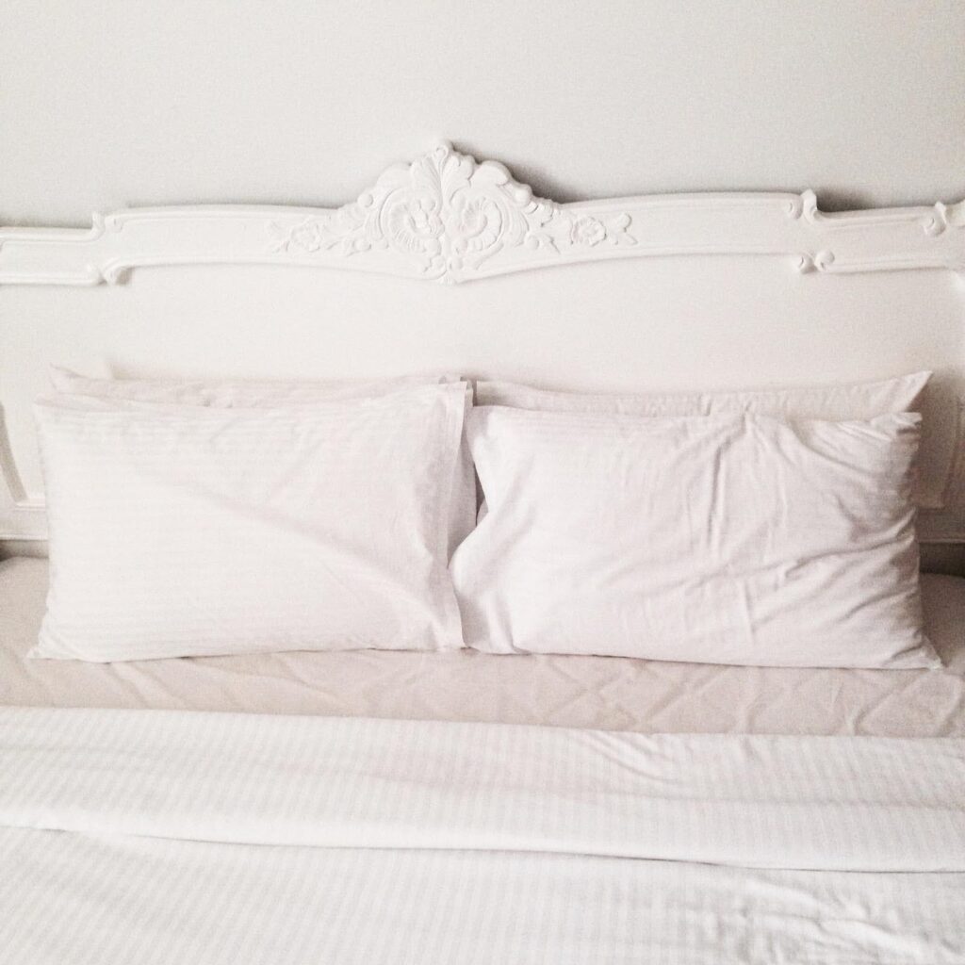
From where this photo was taken, how far away is the front pillow at pixel (695, 538)? Tell me briefly.
It's about 7.2 ft away.
Figure out the length of the front pillow at pixel (695, 538). Tell me briefly.
Estimated 2.2 ft.
